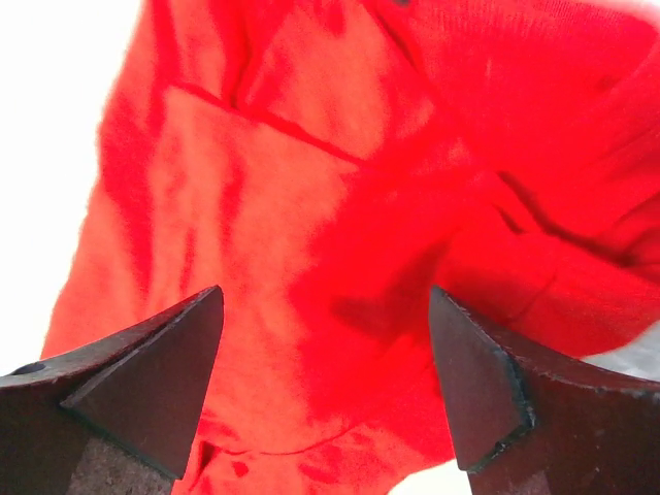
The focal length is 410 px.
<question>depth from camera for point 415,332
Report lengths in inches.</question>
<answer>6.6</answer>
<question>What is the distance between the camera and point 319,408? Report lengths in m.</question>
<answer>0.192</answer>
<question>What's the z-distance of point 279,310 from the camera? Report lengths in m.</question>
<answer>0.189</answer>
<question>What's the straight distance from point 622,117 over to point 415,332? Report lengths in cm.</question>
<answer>10.4</answer>
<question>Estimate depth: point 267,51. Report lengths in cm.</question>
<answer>16.3</answer>
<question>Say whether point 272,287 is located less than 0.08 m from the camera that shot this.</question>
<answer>Nope.</answer>
